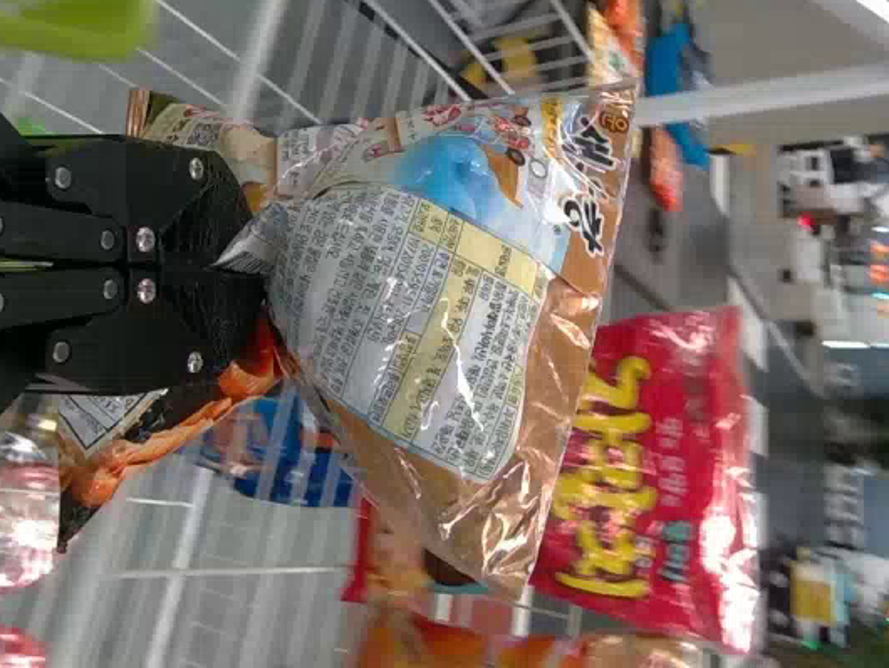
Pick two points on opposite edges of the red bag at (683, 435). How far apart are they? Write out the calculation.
Actual size ≈ 16.7 cm
Endpoints: (637, 625), (715, 309)
Apparent size = √((715 − 637)² + (625 − 309)²) = 325 px
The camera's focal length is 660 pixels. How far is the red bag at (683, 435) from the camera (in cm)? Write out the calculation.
Distance = focal length × actual size / apparent size = 660 × 16.7 / 325 = 33.9 cm
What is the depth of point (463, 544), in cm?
15.0
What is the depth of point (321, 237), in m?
0.149
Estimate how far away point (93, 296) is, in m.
0.116
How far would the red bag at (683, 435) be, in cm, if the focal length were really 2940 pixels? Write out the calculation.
Distance = focal length × actual size / apparent size = 2940 × 16.7 / 325 = 151.1 cm
